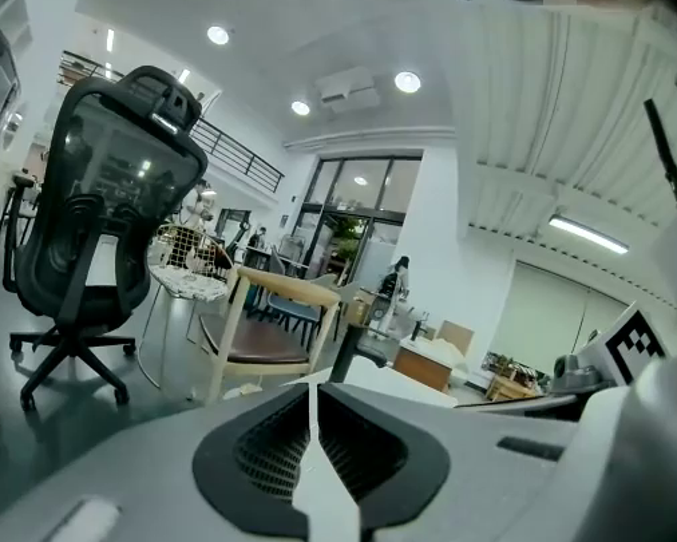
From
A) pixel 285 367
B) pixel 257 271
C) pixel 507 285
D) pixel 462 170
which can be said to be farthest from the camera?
pixel 507 285

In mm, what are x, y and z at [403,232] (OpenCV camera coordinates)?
(1389, -838, 4257)

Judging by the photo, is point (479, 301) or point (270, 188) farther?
point (270, 188)

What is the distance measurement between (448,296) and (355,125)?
15.825 ft

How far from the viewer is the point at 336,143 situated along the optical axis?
5.428m

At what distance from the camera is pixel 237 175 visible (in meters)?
4.760

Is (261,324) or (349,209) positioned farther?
(349,209)

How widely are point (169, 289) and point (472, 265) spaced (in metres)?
4.406

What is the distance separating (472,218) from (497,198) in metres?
0.940

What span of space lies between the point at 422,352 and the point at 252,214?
6228 mm

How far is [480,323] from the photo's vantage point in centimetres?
333.4

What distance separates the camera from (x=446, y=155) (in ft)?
13.509

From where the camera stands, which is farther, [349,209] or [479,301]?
[349,209]

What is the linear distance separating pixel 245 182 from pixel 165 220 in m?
5.279

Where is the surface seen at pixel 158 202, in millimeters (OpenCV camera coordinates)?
(-602, -247, 525)

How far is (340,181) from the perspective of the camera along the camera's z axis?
5.543m

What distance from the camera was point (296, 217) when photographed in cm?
567.4

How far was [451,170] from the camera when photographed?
4020 mm

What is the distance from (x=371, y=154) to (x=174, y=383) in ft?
19.910

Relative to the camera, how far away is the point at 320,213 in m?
5.508

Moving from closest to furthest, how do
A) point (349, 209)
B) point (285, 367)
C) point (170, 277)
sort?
point (285, 367)
point (170, 277)
point (349, 209)

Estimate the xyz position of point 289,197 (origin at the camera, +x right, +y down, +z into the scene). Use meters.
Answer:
(-1.430, -2.225, 5.801)

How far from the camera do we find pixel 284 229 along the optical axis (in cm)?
563.9
